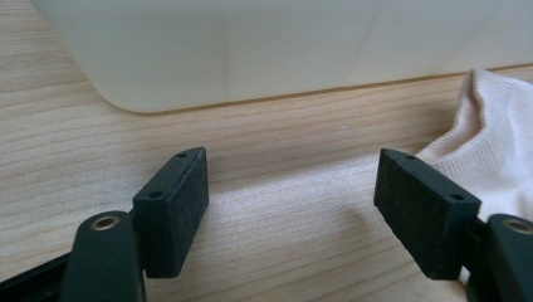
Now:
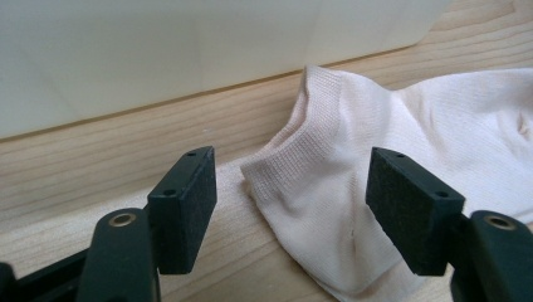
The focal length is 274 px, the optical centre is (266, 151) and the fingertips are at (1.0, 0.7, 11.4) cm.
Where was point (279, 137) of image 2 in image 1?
[443, 143]
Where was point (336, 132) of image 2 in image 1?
[507, 144]
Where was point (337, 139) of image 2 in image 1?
[508, 151]
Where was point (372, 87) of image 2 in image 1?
out of view
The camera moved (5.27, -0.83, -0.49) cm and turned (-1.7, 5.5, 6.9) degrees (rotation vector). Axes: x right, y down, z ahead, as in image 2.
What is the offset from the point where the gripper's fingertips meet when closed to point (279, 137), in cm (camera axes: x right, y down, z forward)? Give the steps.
Same point in image 1: (443, 143)
Lens distortion: small
Without the rotation = (443, 143) rotated by (1.7, -5.5, -6.9) degrees = (406, 117)
Parallax in x = 406 - 279 = 127 px
Pixels from centre = 406 - 266 = 140 px
Depth = (focal length · move right - pixels from centre · move ahead) / parallax = (274 · 5.27 - 140 · (-0.49)) / 127 = (1443.98 - (-68.6)) / 127 = 1512.58 / 127 = 11.9 cm
Right of the camera = (x - centre x) · depth / focal length = (279 - 266) · 11.9 / 274 = 0.6 cm
Down from the camera = (y - centre y) · depth / focal length = (137 - 151) · 11.9 / 274 = -0.6 cm
From the fingertips = (right, down, depth) - fingertips = (0.6, -0.6, 11.9) - (1.0, 0.7, 11.4) = (-0.4, -1.3, 0.5) cm
Would the fingertips close on that exact spot? maybe
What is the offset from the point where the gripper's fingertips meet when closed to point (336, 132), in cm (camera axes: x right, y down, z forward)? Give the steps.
Same point in image 1: (507, 144)
Lens distortion: small
Without the rotation = (507, 144) rotated by (1.7, -5.5, -6.9) degrees = (462, 111)
Parallax in x = 462 - 336 = 126 px
Pixels from centre = 462 - 266 = 196 px
Depth = (focal length · move right - pixels from centre · move ahead) / parallax = (274 · 5.27 - 196 · (-0.49)) / 126 = (1443.98 - (-96.04)) / 126 = 1540.02 / 126 = 12.2 cm
Right of the camera = (x - centre x) · depth / focal length = (336 - 266) · 12.2 / 274 = 3.1 cm
Down from the camera = (y - centre y) · depth / focal length = (132 - 151) · 12.2 / 274 = -0.8 cm
From the fingertips = (right, down, depth) - fingertips = (3.1, -0.8, 12.2) - (1.0, 0.7, 11.4) = (2.1, -1.5, 0.8) cm
Would the fingertips close on that exact spot? maybe
